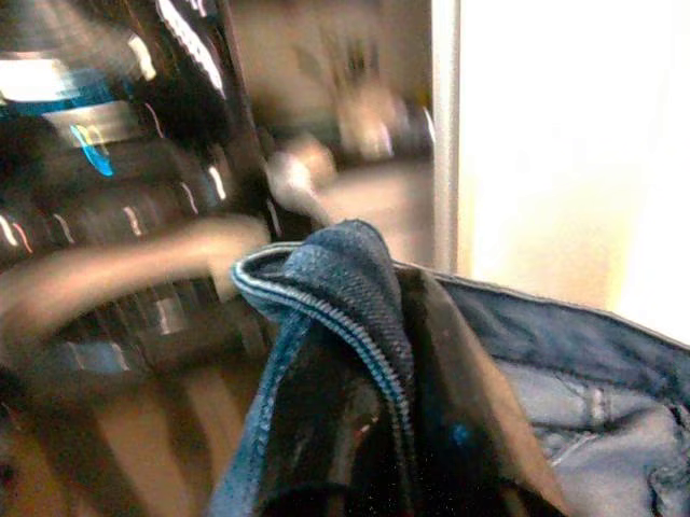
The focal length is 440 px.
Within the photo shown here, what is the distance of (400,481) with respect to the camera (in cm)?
5.9

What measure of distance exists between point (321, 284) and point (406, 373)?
18 millimetres

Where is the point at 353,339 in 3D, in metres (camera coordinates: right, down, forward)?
(0.001, 0.012, 0.061)

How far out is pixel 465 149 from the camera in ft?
1.002

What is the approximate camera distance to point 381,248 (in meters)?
0.084

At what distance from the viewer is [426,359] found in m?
0.064

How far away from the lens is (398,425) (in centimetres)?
6.0

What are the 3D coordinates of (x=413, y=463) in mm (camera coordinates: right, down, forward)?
(10, 29, 60)

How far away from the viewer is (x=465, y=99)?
29.3cm

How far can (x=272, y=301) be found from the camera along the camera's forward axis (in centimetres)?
7.2

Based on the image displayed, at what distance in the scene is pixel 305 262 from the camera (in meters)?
0.070

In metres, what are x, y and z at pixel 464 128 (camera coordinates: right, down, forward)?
(0.083, -0.086, 0.301)

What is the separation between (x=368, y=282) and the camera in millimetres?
70
